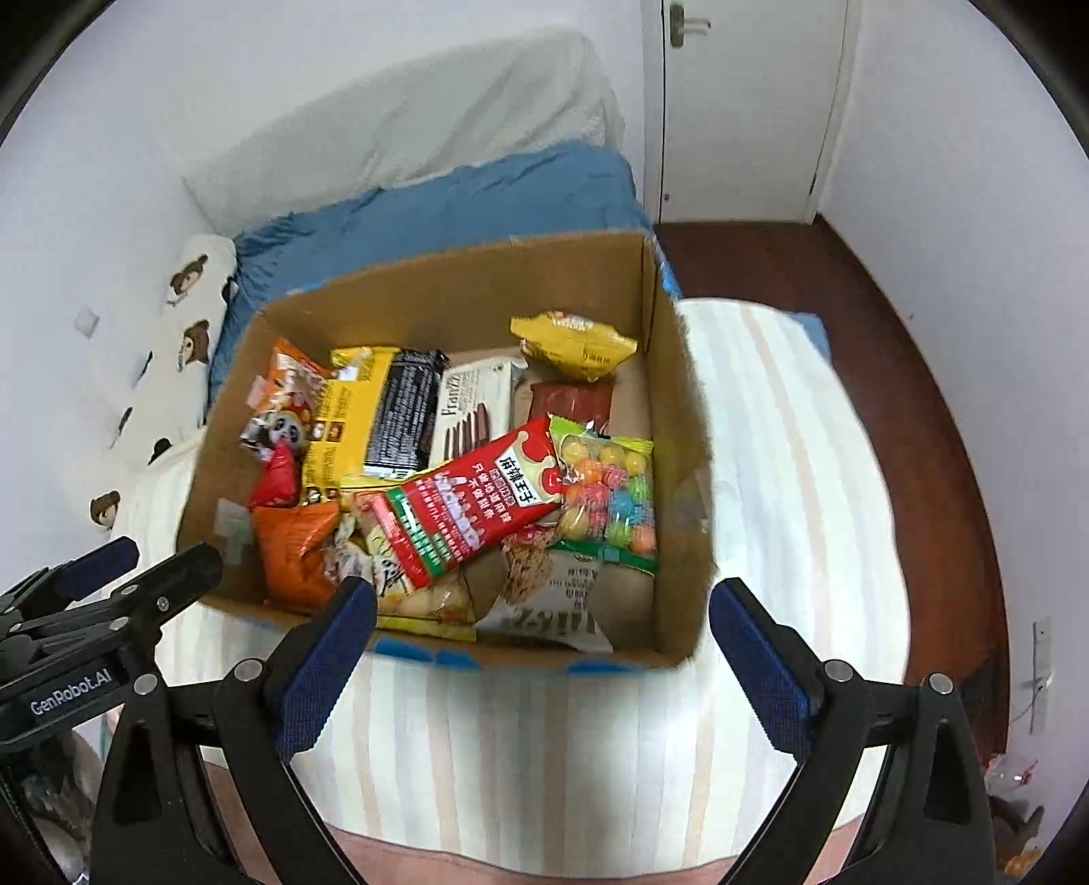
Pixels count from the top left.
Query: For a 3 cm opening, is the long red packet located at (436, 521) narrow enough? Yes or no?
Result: No
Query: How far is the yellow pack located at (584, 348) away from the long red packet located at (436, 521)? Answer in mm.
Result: About 143 mm
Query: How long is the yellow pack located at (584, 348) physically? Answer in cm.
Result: About 8.0 cm
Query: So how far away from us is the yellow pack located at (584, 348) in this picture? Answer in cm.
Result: About 26.7 cm
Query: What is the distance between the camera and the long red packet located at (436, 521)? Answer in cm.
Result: About 24.4 cm
